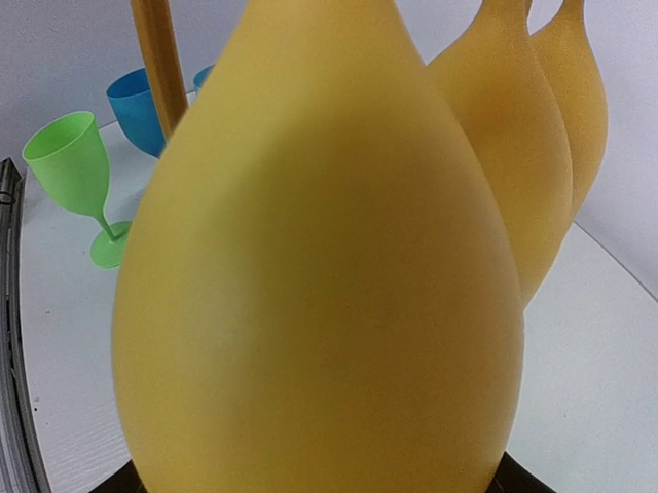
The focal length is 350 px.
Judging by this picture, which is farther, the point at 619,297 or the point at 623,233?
the point at 623,233

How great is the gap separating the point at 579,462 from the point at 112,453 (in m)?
0.43

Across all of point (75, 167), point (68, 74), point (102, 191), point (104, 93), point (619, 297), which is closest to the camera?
point (75, 167)

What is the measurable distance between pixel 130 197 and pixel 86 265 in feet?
0.40

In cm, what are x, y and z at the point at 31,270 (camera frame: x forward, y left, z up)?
(36.3, 39.0, -3.1)

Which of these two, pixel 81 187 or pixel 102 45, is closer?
pixel 81 187

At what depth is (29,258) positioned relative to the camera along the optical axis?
0.38 meters

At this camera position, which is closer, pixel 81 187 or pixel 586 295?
pixel 81 187

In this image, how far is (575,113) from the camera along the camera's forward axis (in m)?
0.12

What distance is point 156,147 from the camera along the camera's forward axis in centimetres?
37.1

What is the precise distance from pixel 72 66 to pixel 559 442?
2.854 feet

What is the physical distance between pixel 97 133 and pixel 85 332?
0.21 metres

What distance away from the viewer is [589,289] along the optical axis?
13.77 inches

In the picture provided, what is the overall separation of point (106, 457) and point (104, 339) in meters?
0.12

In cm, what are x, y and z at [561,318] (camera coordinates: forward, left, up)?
(32.6, -26.7, -8.0)

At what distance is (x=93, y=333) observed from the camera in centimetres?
31.4

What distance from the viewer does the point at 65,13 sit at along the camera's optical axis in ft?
1.30

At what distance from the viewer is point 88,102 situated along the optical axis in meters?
0.54

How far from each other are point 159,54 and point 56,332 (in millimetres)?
373

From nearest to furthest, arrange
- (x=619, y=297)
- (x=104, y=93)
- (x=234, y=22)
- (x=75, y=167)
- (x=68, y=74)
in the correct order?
(x=75, y=167), (x=619, y=297), (x=68, y=74), (x=104, y=93), (x=234, y=22)

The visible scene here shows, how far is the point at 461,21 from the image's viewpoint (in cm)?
45.1

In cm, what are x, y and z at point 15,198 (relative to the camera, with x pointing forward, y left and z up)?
(45.6, 53.8, 8.5)

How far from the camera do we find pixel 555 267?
37.1 cm
